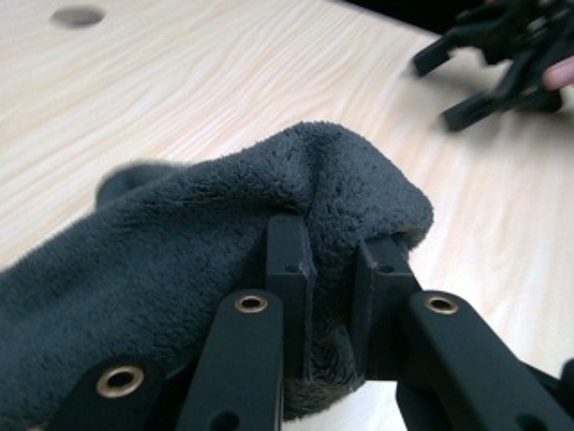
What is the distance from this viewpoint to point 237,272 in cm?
9.6

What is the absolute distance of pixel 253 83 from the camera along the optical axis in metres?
0.361

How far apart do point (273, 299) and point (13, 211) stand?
234mm

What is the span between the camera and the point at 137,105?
31.8 centimetres

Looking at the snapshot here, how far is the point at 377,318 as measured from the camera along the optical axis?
0.249ft

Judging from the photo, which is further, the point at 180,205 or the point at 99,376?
the point at 180,205

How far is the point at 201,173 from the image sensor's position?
0.328ft

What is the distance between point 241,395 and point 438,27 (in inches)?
24.72

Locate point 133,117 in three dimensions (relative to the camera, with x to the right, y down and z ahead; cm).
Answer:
(-12.2, -7.7, 30.8)

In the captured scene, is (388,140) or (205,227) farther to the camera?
(388,140)

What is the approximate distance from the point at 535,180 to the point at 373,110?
5.80 inches

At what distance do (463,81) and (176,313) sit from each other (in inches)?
16.52

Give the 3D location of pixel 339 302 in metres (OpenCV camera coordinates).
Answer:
(0.012, 0.020, 0.091)

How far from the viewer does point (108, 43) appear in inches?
14.73

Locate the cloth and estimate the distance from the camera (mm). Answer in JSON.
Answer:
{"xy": [174, 243], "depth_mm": 98}

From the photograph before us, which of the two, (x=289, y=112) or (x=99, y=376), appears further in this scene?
(x=289, y=112)

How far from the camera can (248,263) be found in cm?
9.6

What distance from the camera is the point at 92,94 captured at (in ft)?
1.051
